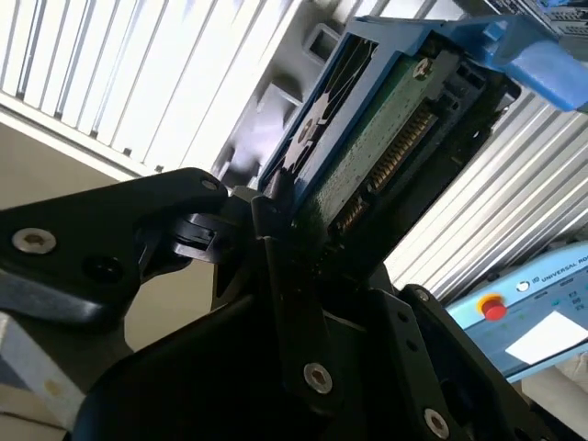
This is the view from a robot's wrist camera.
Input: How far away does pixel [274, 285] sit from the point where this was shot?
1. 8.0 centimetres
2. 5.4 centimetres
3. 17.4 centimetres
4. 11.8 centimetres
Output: 1. 8.0 centimetres
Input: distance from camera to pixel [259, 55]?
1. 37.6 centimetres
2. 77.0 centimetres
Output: 1. 37.6 centimetres
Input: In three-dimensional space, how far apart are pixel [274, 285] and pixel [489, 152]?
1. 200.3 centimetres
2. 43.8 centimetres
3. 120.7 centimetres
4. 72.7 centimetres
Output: 2. 43.8 centimetres
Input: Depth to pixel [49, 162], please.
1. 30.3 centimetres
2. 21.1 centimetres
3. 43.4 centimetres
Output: 3. 43.4 centimetres
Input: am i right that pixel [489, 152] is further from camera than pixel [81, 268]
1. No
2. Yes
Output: 2. Yes
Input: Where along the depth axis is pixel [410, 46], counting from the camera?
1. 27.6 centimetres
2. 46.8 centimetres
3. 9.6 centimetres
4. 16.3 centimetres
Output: 3. 9.6 centimetres
